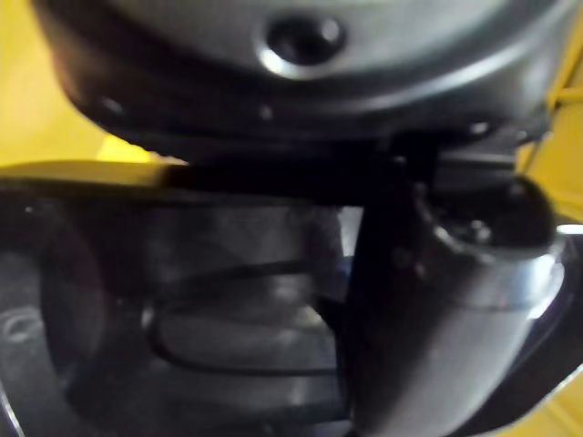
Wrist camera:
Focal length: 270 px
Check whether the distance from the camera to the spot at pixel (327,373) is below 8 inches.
yes
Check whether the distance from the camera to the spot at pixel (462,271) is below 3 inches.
yes
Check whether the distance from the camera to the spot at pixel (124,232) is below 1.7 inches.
no
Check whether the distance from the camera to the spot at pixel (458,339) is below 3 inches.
yes
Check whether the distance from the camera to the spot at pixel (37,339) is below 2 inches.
no
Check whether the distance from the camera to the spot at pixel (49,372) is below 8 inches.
yes
